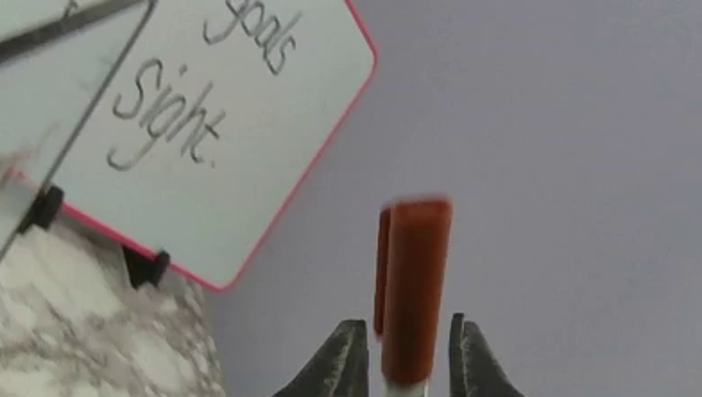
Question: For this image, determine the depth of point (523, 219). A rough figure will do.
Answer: 83 cm.

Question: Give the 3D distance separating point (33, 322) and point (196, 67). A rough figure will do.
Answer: 22 cm.

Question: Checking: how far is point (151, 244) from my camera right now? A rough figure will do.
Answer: 67 cm.

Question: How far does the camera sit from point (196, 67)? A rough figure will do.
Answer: 63 cm.

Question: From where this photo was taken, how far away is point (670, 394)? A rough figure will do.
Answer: 74 cm.

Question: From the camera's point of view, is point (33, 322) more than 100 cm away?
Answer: No.

